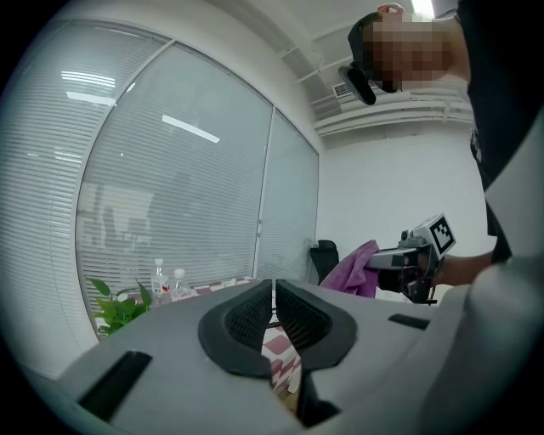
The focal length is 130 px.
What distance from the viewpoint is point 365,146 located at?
5.418ft

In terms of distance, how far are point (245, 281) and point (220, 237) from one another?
0.348 m

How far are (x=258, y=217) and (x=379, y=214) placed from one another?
63.29 inches

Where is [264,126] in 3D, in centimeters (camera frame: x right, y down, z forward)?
(-8.5, -83.2, 104.5)

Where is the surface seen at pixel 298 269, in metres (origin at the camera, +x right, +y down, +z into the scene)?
(0.306, 0.668, 1.495)

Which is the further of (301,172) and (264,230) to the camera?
(301,172)

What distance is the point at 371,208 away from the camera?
1511mm

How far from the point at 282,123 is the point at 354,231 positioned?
165.3 cm

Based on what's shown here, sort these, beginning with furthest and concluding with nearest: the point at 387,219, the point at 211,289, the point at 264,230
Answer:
the point at 387,219 > the point at 264,230 > the point at 211,289

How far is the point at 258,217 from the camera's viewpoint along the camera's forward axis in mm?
1009

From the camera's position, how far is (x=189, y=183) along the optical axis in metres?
0.635

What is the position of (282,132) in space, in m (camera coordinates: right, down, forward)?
(0.093, -0.890, 1.235)

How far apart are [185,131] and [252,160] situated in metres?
0.521

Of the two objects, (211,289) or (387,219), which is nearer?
(211,289)

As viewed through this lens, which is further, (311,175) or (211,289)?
(311,175)

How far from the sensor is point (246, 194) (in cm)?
93.1

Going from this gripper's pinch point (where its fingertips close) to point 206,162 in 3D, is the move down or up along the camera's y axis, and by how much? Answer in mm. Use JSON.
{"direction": "up", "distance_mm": 378}

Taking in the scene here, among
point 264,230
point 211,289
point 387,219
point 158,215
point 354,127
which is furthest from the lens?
point 354,127

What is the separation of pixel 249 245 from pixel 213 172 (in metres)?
0.582

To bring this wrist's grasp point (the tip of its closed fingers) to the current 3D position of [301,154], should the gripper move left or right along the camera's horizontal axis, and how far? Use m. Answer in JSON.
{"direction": "right", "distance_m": 0.339}

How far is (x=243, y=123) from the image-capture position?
87.7 cm

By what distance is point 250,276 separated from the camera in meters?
0.944

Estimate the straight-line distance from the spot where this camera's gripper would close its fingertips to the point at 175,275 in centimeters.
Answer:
39.2

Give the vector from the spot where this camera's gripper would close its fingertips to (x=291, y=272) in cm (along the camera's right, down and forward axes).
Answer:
(18.6, 58.7, 125.9)

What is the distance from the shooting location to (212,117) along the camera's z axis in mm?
685

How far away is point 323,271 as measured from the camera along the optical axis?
60.53 inches

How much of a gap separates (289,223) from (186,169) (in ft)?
3.342
